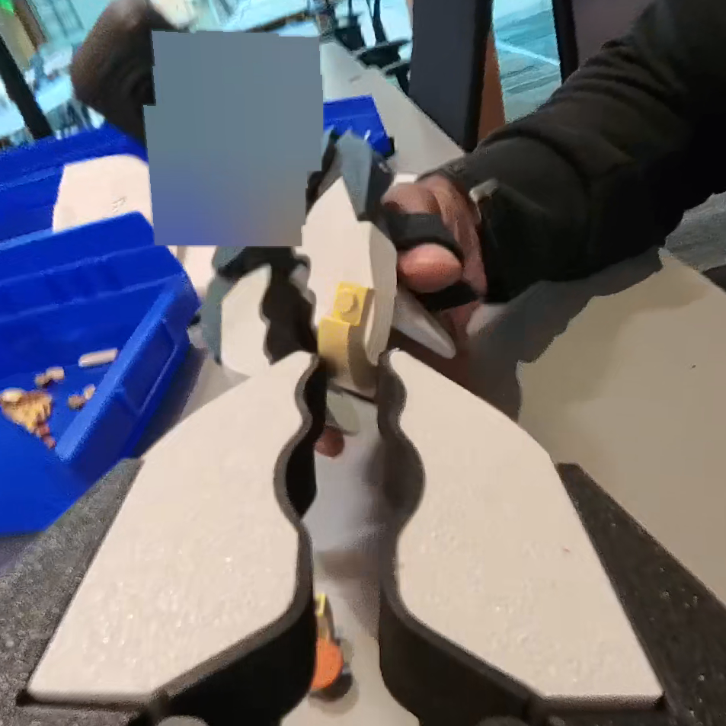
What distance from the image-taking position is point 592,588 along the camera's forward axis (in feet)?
0.238

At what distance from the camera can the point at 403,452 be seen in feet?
0.315

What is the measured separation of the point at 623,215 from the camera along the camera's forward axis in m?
0.372

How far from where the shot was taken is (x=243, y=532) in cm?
8.0

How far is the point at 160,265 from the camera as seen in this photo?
0.445 m

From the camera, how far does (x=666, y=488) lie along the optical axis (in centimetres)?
24.6

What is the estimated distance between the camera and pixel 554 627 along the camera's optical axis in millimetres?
68

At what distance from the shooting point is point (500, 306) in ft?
1.292

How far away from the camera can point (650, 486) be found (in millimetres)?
248

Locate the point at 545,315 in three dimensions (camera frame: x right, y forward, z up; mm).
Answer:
(109, 373, 26)

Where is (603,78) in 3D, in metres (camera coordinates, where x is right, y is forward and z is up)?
(0.148, 0.396, 0.172)
